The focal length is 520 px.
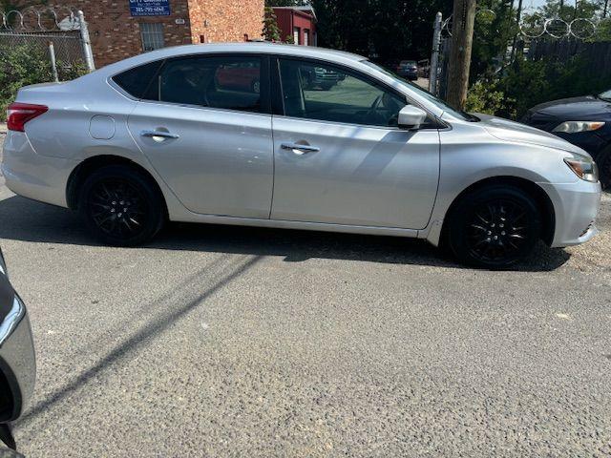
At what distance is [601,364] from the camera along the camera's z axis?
3.06 metres

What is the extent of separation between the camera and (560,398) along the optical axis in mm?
2754

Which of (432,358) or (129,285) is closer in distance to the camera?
(432,358)

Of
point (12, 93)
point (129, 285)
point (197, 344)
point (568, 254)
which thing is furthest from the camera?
point (12, 93)

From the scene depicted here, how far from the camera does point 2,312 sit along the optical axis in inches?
73.2

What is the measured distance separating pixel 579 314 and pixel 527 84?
830 centimetres

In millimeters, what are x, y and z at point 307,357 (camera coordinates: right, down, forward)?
(14, 754, 3076)

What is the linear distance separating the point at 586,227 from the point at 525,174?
721mm

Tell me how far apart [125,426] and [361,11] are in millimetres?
43001

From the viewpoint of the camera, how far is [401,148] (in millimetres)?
4102

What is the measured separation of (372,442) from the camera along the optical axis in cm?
242

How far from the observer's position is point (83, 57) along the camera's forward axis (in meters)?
14.0

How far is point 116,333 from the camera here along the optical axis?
329 cm

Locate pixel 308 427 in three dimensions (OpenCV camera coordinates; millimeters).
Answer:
(16, 952, 2508)

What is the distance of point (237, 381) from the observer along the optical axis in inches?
112

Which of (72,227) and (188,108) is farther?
(72,227)

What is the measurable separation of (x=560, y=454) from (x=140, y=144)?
363 centimetres

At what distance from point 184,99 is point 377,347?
2.61 metres

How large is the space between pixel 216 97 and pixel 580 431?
3.46m

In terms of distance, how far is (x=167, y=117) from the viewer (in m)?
4.30

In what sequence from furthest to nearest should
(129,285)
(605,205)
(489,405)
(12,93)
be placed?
(12,93)
(605,205)
(129,285)
(489,405)

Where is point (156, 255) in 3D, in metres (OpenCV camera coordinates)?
(-1.29, 0.23, 4.54)
